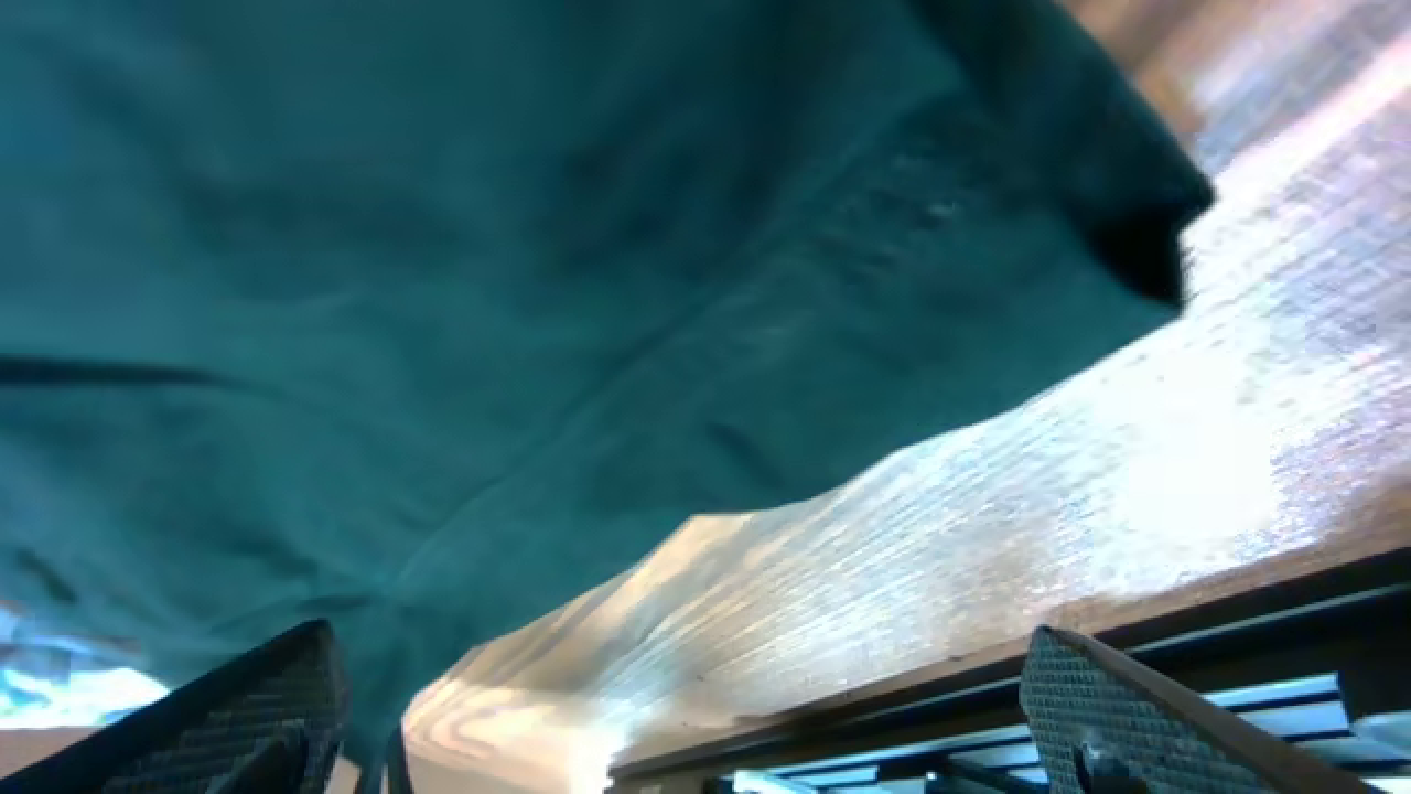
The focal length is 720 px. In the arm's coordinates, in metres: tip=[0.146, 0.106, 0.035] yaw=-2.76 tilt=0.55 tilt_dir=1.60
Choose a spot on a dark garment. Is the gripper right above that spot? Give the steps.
Dark garment: at (497, 279)
Spot straight below the gripper: (759, 378)
Gap right in the image ≈ -0.044 m
Gap up in the image ≈ 0.016 m
Image right, in the arm's axes = (cos(yaw), sin(yaw)) = (cos(-2.76), sin(-2.76)) = (-0.928, -0.372)
Image up, in the arm's axes = (-sin(yaw), cos(yaw)) = (0.372, -0.928)
Move = gap right · image right + gap up · image up = -0.044 · (-0.928, -0.372) + 0.016 · (0.372, -0.928) = (0.047, 0.002) m
Target = tip + move = (0.146, 0.106) + (0.047, 0.002) = (0.193, 0.108) m
Distance to move = √(0.047² + 0.002²) = 0.047 m
Lined up (within 0.02 m)? 0.047 ≥ 0.02, so no
